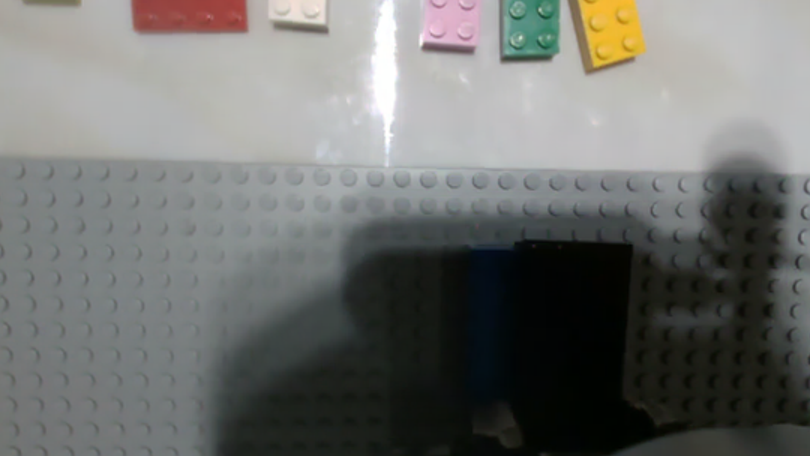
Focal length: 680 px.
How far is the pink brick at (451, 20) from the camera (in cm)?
19.8
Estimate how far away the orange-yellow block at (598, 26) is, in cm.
19.1
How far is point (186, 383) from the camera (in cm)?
21.0
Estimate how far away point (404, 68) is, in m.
0.202
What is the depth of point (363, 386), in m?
0.214
